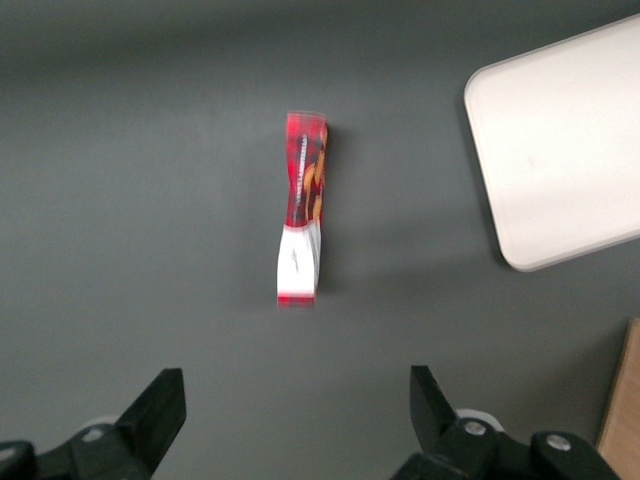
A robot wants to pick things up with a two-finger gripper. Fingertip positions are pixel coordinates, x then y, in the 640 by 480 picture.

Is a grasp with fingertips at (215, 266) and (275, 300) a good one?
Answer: No

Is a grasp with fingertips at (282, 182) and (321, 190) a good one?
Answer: Yes

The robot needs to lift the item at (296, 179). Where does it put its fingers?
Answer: [[276, 207], [325, 209]]

